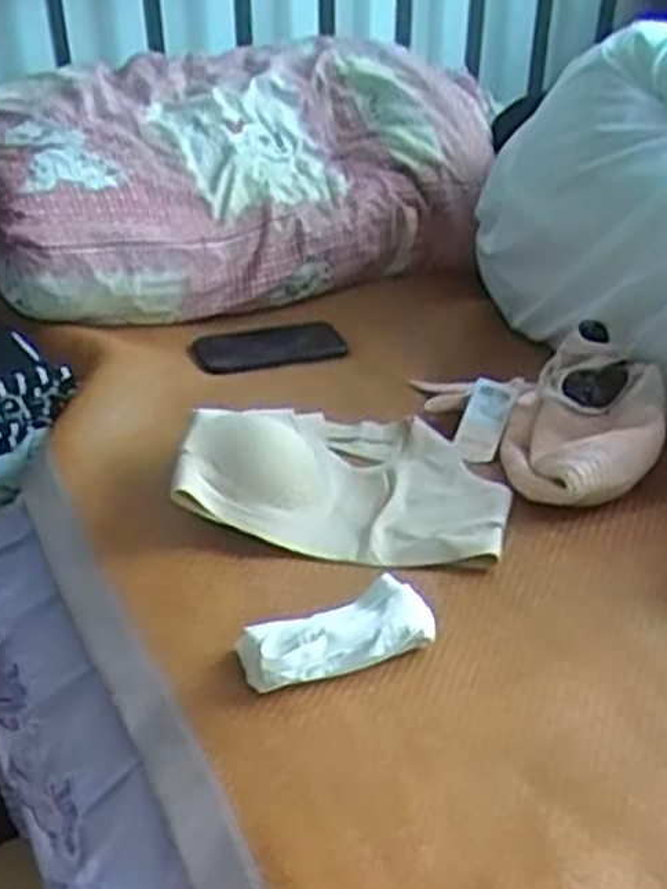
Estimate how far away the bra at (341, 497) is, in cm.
85.3
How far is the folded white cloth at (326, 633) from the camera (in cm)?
69.3
